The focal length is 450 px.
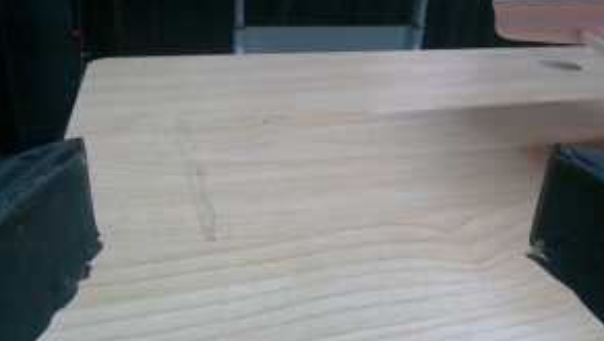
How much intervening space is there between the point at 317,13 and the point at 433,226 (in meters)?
1.080

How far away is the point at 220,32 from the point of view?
1.122 m

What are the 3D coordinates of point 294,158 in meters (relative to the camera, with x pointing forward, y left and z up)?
(0.280, 0.005, 0.008)

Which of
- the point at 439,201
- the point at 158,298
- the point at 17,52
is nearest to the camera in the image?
the point at 158,298

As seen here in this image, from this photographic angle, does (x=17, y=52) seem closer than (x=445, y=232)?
No

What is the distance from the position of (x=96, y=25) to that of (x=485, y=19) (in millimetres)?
1091

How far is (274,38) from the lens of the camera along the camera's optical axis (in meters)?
1.155

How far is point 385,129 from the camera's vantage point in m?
0.327

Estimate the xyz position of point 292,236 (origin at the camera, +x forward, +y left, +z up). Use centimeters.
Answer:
(21.3, 0.5, -3.1)

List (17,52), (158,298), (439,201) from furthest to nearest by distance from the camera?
(17,52) > (439,201) > (158,298)

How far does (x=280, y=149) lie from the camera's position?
0.288 meters

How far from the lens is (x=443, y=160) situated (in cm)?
29.3

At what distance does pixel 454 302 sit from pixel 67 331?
14.6 centimetres

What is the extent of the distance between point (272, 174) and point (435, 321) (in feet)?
0.396

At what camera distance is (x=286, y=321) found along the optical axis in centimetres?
17.0

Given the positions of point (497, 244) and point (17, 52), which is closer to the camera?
point (497, 244)

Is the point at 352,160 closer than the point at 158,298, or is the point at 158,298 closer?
the point at 158,298

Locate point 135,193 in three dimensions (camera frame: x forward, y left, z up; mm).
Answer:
(235, 89, -12)

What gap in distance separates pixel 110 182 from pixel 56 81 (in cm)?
98.6

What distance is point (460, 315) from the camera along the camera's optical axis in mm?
180

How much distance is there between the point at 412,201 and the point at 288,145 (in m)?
0.089

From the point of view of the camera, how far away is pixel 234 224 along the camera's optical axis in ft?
0.716

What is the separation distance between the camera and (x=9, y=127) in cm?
109.1
